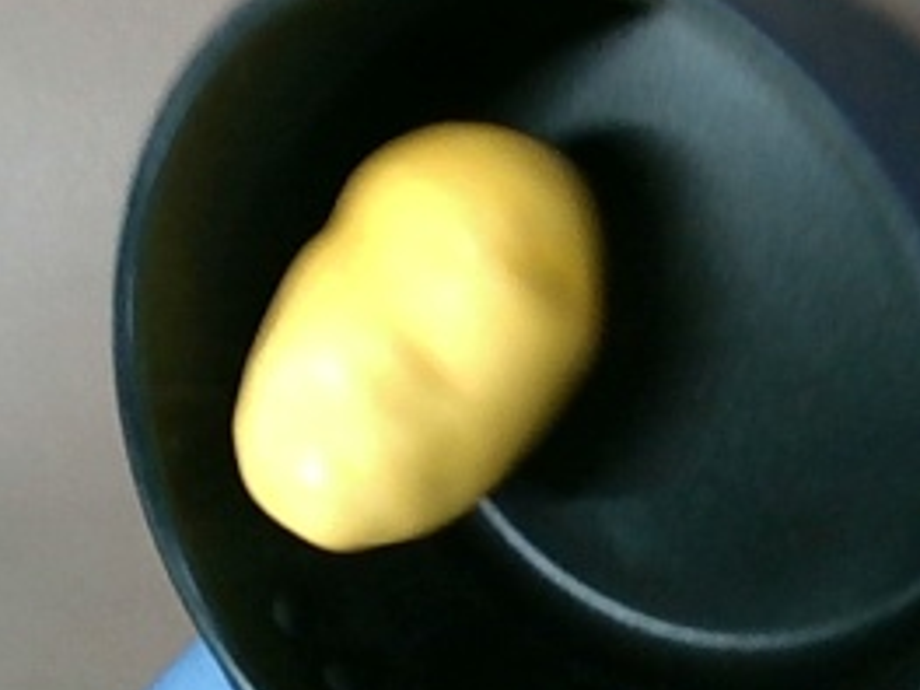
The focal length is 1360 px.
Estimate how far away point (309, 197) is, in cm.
28.9
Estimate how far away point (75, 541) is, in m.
0.434
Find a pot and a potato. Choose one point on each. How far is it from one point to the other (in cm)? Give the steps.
Pot: pixel (757, 467), depth ≈ 28.3 cm
Potato: pixel (414, 337), depth ≈ 25.8 cm
Difference across the image ≈ 7.6 cm
Depth difference = 28.3 − 25.8 = 2.5 cm
Straight-line distance = √(difference across the image² + depth difference²) = √(7.6² + 2.5²) = 8.0 cm
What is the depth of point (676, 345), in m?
0.288
